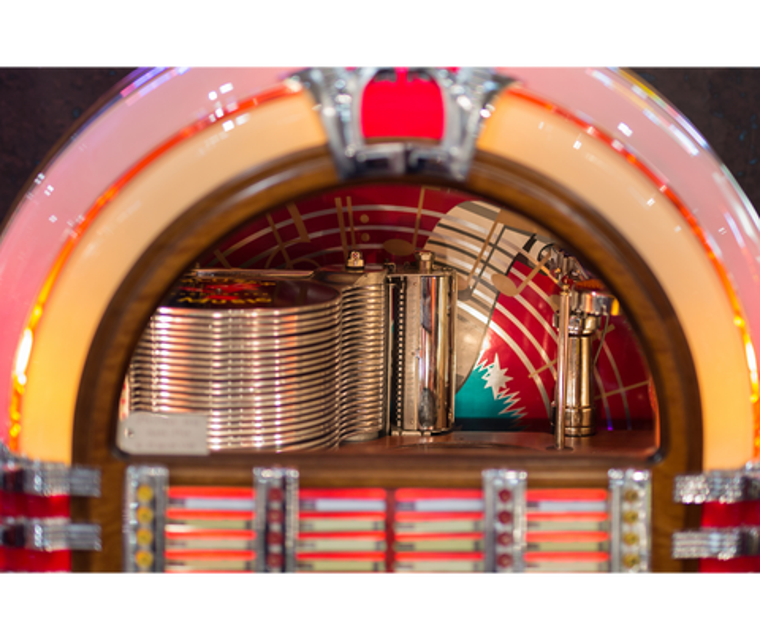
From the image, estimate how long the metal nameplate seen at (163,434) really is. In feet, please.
About 0.3 ft
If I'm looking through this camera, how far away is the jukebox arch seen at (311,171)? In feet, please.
About 3.8 ft
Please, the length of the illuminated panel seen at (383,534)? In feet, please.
About 1.5 ft
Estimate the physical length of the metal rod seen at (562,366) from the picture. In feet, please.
About 0.6 ft
